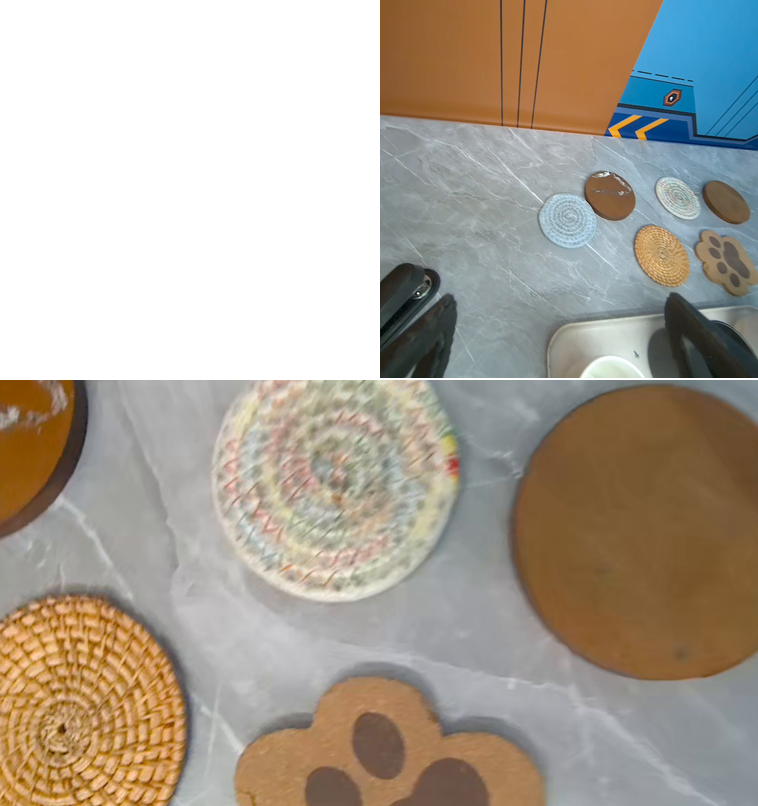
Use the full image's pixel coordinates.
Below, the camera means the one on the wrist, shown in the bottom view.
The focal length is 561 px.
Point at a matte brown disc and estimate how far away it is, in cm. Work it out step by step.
Location: (660, 530)
Edges: (660, 384), (660, 679)
Apparent span = 679 - 384 = 295 px
True span ≈ 11.1 cm
Depth = focal length × true span / apparent span = 561 × 11.1 / 295 = 21.1 cm
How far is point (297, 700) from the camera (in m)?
0.231
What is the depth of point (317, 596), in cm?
22.9
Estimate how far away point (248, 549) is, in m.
0.234
